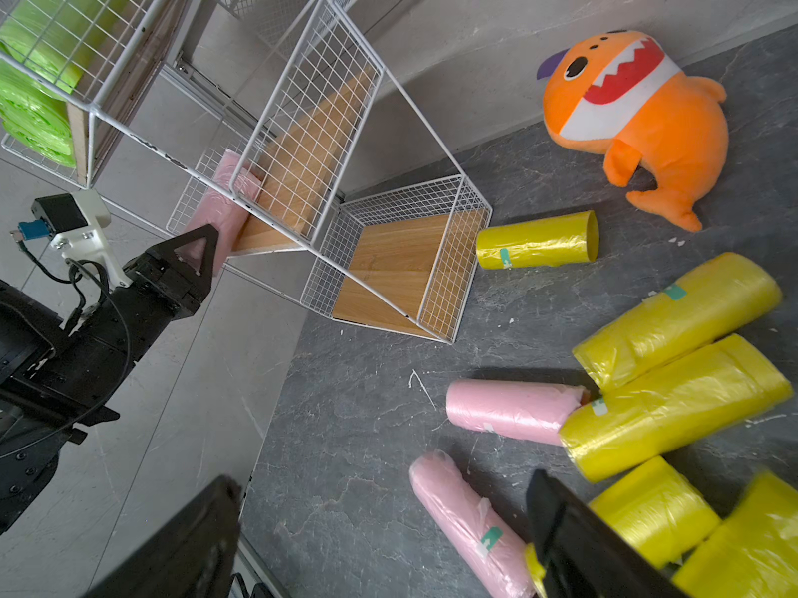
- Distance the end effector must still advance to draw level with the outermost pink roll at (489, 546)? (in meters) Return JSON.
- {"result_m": 0.111}
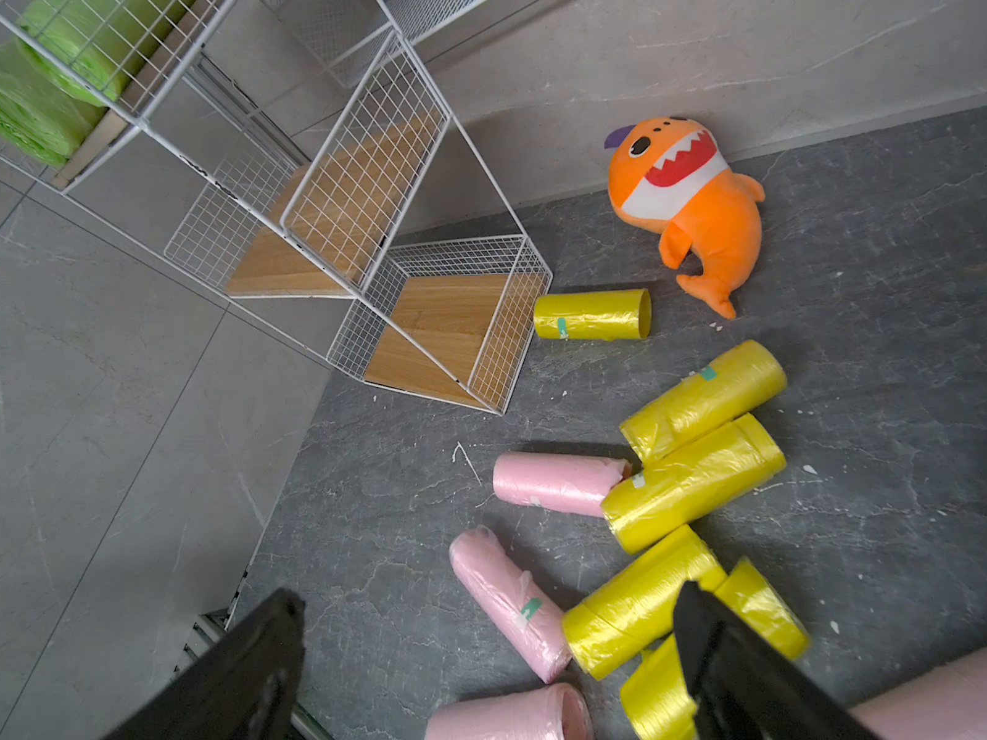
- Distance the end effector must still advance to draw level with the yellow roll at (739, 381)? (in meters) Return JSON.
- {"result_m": 0.249}
